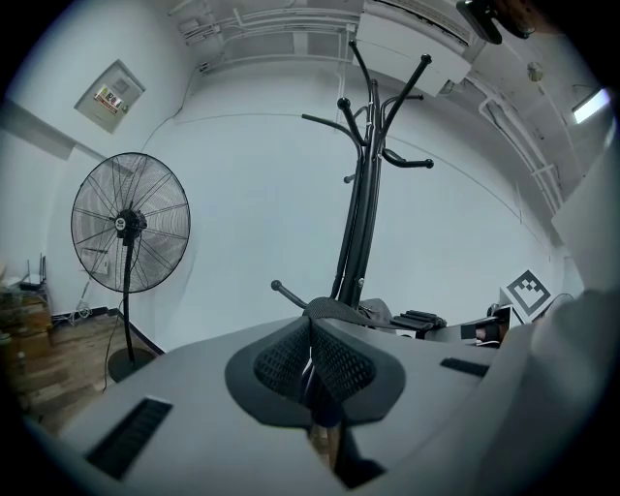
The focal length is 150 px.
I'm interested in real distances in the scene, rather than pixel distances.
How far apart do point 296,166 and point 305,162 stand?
68mm

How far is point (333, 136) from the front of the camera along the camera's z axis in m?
0.963

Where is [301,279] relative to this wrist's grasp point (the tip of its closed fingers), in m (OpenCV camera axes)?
(-0.052, 0.144, 0.721)

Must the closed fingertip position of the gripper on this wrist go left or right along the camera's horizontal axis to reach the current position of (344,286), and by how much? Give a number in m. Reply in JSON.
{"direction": "right", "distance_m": 0.052}

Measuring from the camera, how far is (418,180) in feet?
3.018

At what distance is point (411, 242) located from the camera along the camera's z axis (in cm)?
85.5

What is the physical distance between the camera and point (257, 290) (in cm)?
83.5

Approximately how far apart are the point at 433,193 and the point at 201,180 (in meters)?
1.815

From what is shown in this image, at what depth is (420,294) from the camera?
0.807 m

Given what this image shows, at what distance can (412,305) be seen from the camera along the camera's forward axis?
0.795 meters

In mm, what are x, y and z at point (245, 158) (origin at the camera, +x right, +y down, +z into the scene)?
(-475, -650, 947)

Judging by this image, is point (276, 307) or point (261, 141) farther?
point (261, 141)

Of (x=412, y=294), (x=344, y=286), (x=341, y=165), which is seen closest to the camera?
(x=344, y=286)

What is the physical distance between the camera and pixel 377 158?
26.3 centimetres

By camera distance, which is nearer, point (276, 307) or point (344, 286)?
point (344, 286)

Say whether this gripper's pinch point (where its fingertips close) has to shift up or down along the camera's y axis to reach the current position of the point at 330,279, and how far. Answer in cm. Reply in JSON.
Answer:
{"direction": "down", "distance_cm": 14.4}

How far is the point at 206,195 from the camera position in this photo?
915 mm

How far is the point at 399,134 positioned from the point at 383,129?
1.183 m

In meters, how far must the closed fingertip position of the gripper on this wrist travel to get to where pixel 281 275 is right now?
0.759

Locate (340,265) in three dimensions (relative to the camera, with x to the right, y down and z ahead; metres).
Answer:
(0.056, 0.037, 0.260)

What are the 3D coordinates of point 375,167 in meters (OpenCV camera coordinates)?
(0.135, -0.161, 0.264)

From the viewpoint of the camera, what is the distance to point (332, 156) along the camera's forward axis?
939mm

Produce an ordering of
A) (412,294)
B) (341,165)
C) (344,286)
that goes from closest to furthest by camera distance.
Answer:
(344,286), (412,294), (341,165)

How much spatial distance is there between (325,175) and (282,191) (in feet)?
0.988

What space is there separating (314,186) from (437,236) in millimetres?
951

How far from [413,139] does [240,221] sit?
61.90 inches
